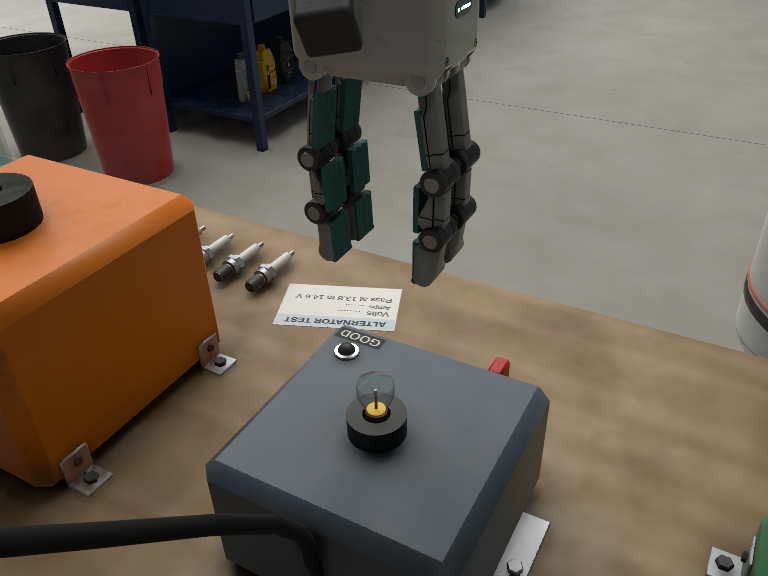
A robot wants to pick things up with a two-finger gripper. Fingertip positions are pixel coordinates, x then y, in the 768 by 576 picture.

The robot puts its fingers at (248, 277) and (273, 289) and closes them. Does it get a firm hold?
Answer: Yes

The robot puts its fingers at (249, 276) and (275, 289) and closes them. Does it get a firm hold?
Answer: Yes

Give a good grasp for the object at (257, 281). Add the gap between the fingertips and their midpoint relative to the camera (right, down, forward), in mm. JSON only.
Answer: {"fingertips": [[249, 271], [283, 289]], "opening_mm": 57, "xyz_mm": [-132, -8, 802]}

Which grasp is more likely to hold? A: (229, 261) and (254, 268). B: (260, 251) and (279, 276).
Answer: A

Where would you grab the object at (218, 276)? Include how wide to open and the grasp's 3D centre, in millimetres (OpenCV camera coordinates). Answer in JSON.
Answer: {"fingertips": [[238, 250], [268, 263]], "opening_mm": 49, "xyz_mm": [-155, -37, 846]}

